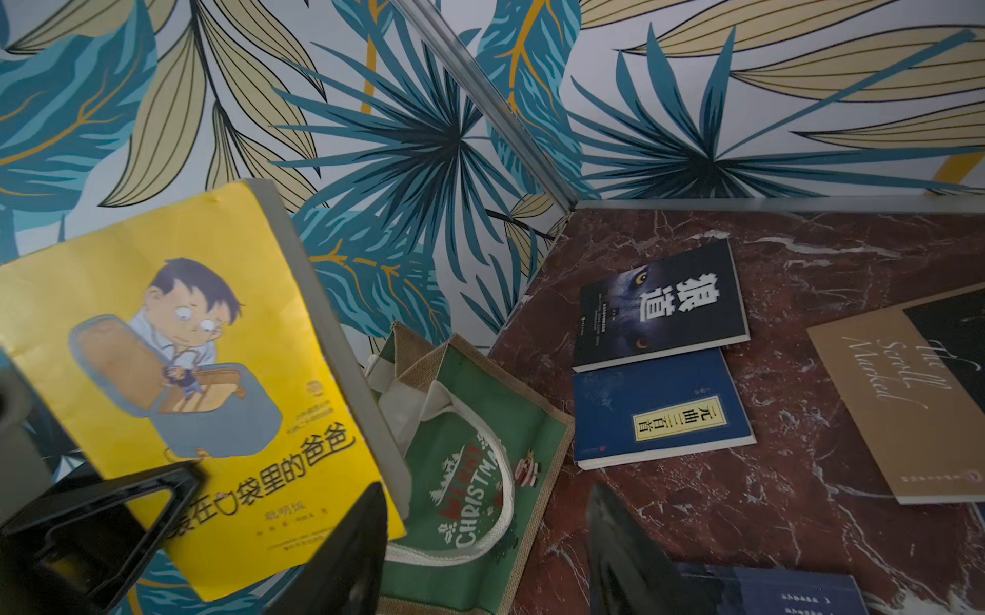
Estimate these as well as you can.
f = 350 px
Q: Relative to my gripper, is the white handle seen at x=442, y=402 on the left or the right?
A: left
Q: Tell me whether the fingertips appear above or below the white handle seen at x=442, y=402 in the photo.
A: below
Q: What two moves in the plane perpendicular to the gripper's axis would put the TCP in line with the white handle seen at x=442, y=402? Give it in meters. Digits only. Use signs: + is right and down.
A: (-0.043, 0.150)
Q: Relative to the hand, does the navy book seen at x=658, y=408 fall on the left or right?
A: right
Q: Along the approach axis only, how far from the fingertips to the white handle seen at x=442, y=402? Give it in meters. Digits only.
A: 0.205
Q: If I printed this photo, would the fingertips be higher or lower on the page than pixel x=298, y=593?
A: higher
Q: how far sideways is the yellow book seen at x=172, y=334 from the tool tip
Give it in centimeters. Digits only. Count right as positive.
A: -16.4
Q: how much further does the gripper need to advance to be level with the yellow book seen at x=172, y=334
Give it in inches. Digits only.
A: 3.6
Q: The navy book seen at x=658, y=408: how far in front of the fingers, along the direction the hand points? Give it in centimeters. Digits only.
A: 24.5
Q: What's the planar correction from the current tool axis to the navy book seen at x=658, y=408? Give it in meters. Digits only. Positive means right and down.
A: (0.199, 0.192)
